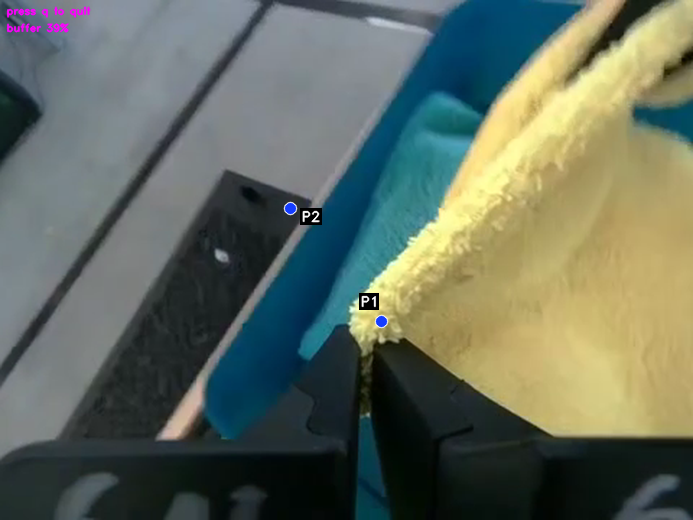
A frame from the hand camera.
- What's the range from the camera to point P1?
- Looking through the camera, point P1 is about 0.3 ft away.
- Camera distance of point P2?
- From the viewpoint of this photo, point P2 is 2.1 ft away.
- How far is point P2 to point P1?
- The Euclidean distance from point P2 to point P1 measures 1.8 ft.
